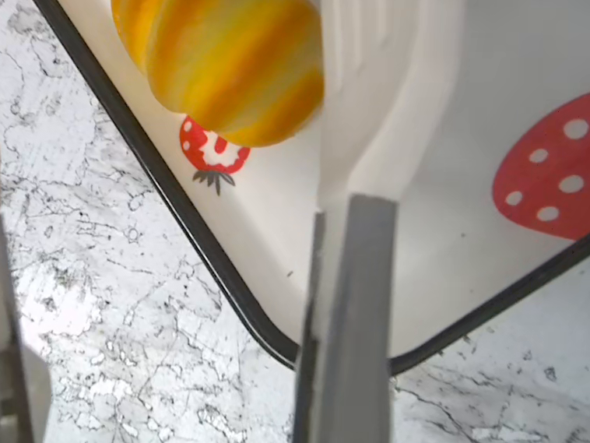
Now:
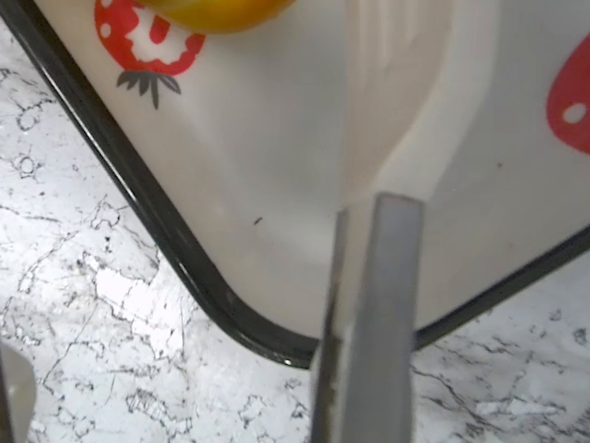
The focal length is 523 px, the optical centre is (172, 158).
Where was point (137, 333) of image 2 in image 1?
[206, 359]
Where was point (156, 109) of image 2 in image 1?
[218, 196]
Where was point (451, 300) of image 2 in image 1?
[429, 330]
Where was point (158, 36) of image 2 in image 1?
[220, 149]
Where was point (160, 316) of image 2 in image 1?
[222, 346]
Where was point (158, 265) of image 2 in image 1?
[221, 307]
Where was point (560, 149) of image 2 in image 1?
[505, 223]
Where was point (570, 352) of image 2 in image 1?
[544, 387]
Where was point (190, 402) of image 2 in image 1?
[245, 417]
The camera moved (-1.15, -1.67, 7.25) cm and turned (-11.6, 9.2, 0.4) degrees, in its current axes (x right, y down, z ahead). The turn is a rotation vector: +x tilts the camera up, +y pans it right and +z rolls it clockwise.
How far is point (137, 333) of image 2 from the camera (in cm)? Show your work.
Match in image 1: (206, 359)
Lens distortion: small, but non-square pixels can throw off triangulation
Depth ≈ 16.2 cm
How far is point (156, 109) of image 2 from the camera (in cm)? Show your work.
Match in image 1: (218, 196)
Lens distortion: small
Without the rotation = (218, 196) rotated by (11.6, -9.2, -0.4) degrees = (133, 89)
Shift in x = 133 − 156 = -23 px
Pixels from centre = 133 − 172 = -39 px
Depth = (focal length × move right − pixels from centre × move ahead) / shift = (523 × (-1.15) − (-39) × 7.25) / (-23) = (-601.45 − (-282.75)) / (-23) = -318.7 / (-23) = 13.9 cm
